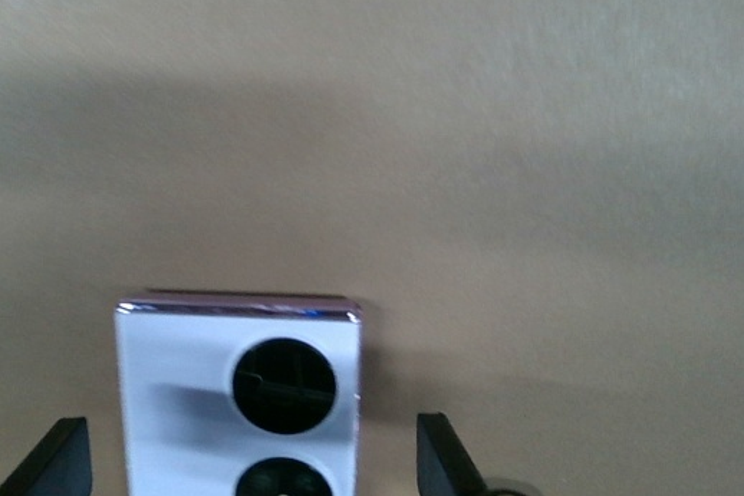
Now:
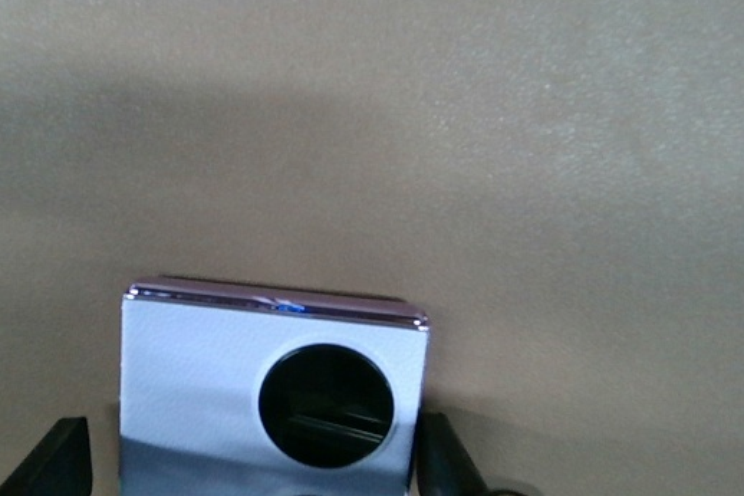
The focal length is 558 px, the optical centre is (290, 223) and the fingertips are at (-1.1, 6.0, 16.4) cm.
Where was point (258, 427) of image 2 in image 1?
[231, 406]
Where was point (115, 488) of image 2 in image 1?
[123, 463]
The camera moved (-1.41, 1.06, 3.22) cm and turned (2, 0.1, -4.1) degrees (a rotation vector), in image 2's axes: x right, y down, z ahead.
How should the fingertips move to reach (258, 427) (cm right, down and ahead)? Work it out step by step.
In image 1: (231, 406)
Lens distortion: small
Without the rotation = (231, 406) rotated by (-2, -0.1, 4.1) degrees = (216, 423)
Shift in x = 216 - 258 = -42 px
Pixels from centre = 216 - 290 = -74 px
Depth = (focal length * move right - pixels from centre * move ahead) / shift = (558 * (-1.41) - (-74) * 3.22) / (-42) = (-786.78 - (-238.28)) / (-42) = -548.5 / (-42) = 13.1 cm
Right of the camera = (x - centre x) * depth / focal length = (258 - 290) * 13.1 / 558 = -0.8 cm
Down from the camera = (y - centre y) * depth / focal length = (427 - 223) * 13.1 / 558 = 4.8 cm
Offset = (right, down, depth) - fingertips = (-0.8, 4.8, 13.1) - (-1.1, 6.0, 16.4) = (0.3, -1.2, -3.3) cm
Between the fingers? maybe
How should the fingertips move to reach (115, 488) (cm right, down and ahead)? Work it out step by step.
In image 1: (123, 463)
Lens distortion: small
Without the rotation = (123, 463) rotated by (-2, -0.1, 4.1) degrees = (102, 474)
Shift in y = 474 - 488 = -14 px
Pixels from centre = 474 - 223 = 251 px
Depth = (focal length * move down - pixels from centre * move ahead) / shift = (558 * 1.06 - 251 * 3.22) / (-14) = (591.48 - 808.22) / (-14) = -216.74 / (-14) = 15.5 cm
Right of the camera = (x - centre x) * depth / focal length = (115 - 290) * 15.5 / 558 = -4.9 cm
Down from the camera = (y - centre y) * depth / focal length = (488 - 223) * 15.5 / 558 = 7.4 cm
Offset = (right, down, depth) - fingertips = (-4.9, 7.4, 15.5) - (-1.1, 6.0, 16.4) = (-3.8, 1.4, -0.9) cm
Between the fingers? maybe
